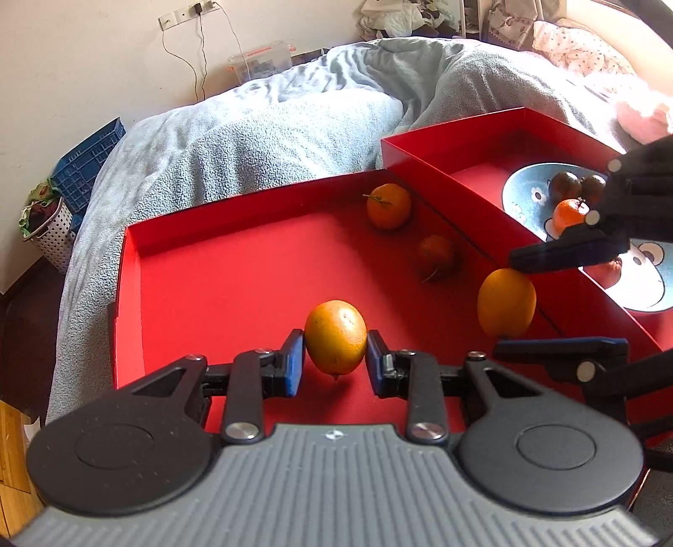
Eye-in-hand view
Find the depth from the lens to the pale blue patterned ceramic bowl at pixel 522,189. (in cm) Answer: 26.0
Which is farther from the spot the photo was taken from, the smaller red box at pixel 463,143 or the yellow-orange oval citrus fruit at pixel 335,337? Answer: smaller red box
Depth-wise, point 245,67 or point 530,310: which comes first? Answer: point 530,310
